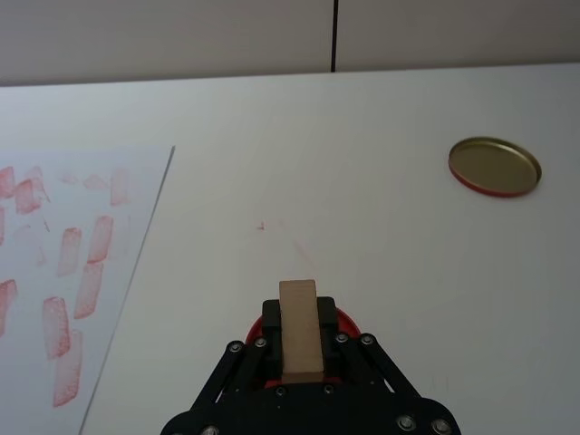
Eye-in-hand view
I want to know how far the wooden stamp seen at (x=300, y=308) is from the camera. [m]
0.156 metres
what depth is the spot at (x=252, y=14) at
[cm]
33.1 centimetres
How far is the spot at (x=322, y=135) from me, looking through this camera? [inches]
12.2 inches
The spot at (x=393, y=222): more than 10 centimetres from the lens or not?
yep
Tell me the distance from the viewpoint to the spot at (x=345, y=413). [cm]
10.1 centimetres
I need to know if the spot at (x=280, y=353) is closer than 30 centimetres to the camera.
yep
